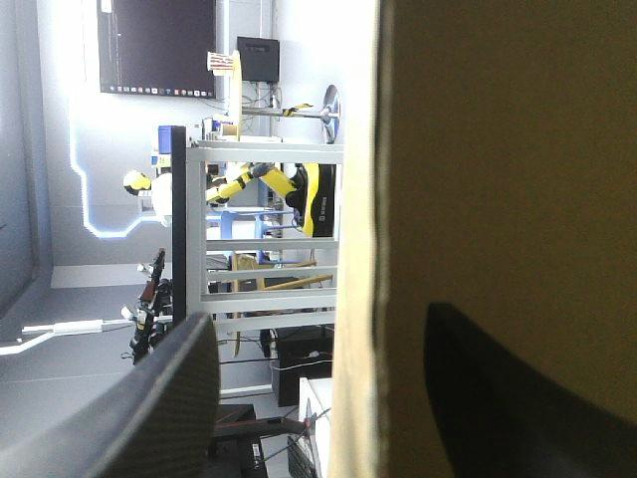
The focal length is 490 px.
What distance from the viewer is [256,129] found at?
18.109ft

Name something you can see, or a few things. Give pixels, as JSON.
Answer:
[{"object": "box", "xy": [498, 149]}]

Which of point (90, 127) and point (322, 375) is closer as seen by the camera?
point (322, 375)

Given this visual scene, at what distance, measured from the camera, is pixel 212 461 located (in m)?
1.641

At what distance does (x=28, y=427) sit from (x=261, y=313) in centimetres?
218.7

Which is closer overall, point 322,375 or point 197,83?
point 322,375

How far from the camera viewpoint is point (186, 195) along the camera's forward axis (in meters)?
1.689

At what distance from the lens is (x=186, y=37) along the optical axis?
5.432m

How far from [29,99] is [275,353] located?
452.3cm

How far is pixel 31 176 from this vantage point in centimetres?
533.4

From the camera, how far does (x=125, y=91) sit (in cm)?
543.9

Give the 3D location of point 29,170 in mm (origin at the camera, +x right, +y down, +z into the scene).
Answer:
(-3063, -468, 5336)

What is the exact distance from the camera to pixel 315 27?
4039 millimetres

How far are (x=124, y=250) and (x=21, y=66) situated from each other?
2.218m

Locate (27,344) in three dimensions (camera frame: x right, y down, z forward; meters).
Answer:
(-1.255, 0.567, 2.172)

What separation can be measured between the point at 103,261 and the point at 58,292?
22.05 inches

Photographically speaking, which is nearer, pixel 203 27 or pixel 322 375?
pixel 322 375

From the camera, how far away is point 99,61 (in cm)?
533.4
